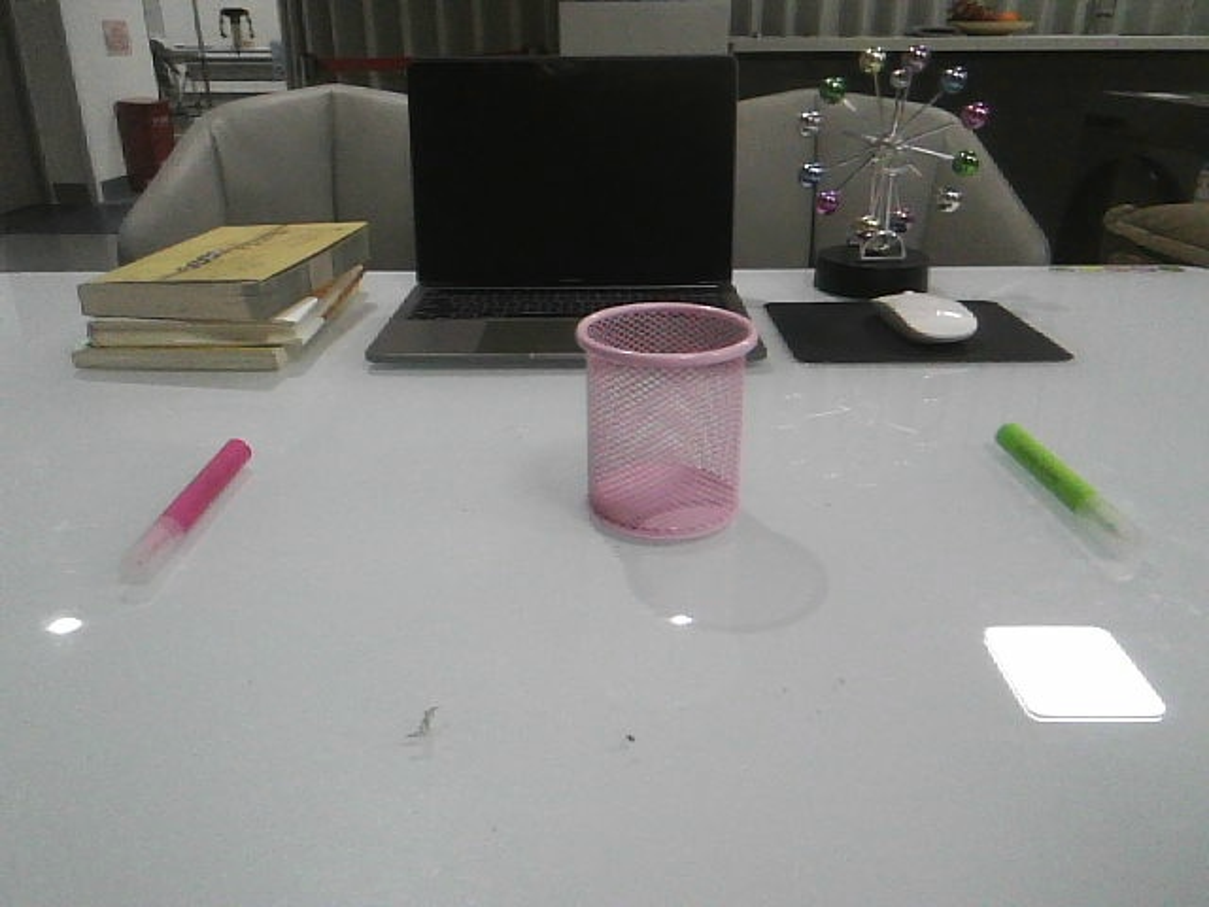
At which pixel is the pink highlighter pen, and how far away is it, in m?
(197, 501), 0.481 m
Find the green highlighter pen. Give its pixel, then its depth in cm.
(1017, 443), 53.5 cm
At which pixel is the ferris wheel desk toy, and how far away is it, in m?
(875, 265), 0.868 m
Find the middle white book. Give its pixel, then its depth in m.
(297, 324), 0.705 m
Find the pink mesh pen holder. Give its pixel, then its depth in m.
(665, 380), 0.427 m
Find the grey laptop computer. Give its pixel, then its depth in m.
(552, 193), 0.869 m
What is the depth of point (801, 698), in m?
0.360
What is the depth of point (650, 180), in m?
0.864
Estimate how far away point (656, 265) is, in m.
0.879
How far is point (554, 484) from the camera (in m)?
0.531
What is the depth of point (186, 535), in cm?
46.8
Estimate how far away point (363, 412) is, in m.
0.629
